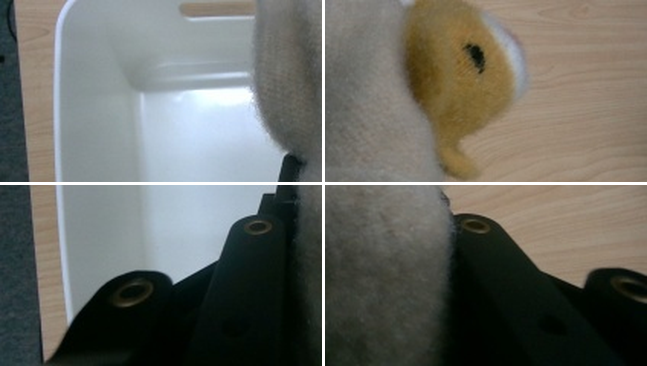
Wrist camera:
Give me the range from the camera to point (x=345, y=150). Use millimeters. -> roughly 74 millimetres
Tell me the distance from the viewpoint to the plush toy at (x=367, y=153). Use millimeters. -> roughly 72 millimetres
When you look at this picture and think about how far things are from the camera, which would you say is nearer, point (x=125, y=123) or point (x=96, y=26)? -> point (x=96, y=26)
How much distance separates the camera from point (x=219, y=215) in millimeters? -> roughly 287 millimetres
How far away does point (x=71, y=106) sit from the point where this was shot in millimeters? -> roughly 209 millimetres
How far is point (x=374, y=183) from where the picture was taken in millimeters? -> roughly 70 millimetres
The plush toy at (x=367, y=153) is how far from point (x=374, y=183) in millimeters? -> roughly 7 millimetres
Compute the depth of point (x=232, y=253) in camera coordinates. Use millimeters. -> roughly 70 millimetres
